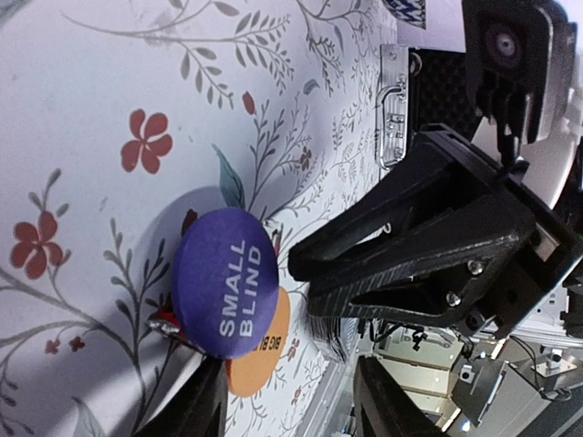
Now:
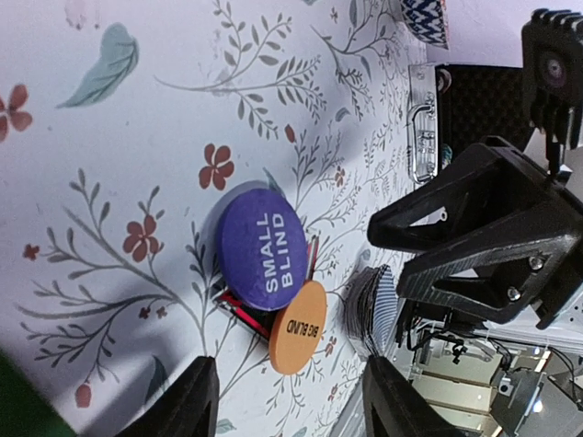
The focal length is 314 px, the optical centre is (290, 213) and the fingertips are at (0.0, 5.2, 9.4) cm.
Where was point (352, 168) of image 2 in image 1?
[319, 150]
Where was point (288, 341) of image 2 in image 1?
[247, 362]
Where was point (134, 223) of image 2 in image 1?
[25, 224]
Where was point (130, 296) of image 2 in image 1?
[28, 327]
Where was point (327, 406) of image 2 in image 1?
[291, 410]
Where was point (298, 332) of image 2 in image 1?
[258, 348]
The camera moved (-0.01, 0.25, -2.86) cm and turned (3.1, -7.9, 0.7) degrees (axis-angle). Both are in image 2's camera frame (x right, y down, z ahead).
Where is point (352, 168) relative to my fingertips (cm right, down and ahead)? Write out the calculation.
Same point in image 1: (319, 150)
Lens distortion: small
With the camera's turn undone = (319, 150) rotated by (-3.1, 7.9, -0.7) degrees = (362, 166)
Disparity in x = 362 - 352 = 10 px
Pixels from centre = 362 - 290 = 72 px
Depth = (focal length * move right - pixels from centre * move ahead) / disparity = (314 * (-0.01) - 72 * (-2.86)) / 10 = (-3.14 - (-205.92)) / 10 = 202.78 / 10 = 20.3 cm
Right of the camera = (x - centre x) * depth / focal length = (352 - 290) * 20.3 / 314 = 4.0 cm
Down from the camera = (y - centre y) * depth / focal length = (168 - 213) * 20.3 / 314 = -2.9 cm
From the fingertips = (right, down, depth) - fingertips = (4.0, -2.9, 20.3) - (0.0, 5.2, 9.4) = (4.0, -8.1, 10.9) cm
Would closing now pinch that exact spot? no
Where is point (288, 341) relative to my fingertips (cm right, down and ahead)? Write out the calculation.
Same point in image 1: (247, 362)
Lens distortion: large, but it has little effect on this depth
With the camera's turn undone = (247, 362) rotated by (-3.1, 7.9, -0.7) degrees = (292, 382)
Disparity in y = 382 - 341 = 41 px
Pixels from centre = 382 - 213 = 169 px
Depth = (focal length * move down - pixels from centre * move ahead) / disparity = (314 * 0.25 - 169 * (-2.86)) / 41 = (78.5 - (-483.34)) / 41 = 561.84 / 41 = 13.7 cm
Right of the camera ≈ -0.1 cm
Down from the camera ≈ 5.9 cm
From the fingertips = (right, down, depth) - fingertips = (-0.1, 5.9, 13.7) - (0.0, 5.2, 9.4) = (-0.1, 0.7, 4.3) cm
Would closing now pinch that exact spot? no
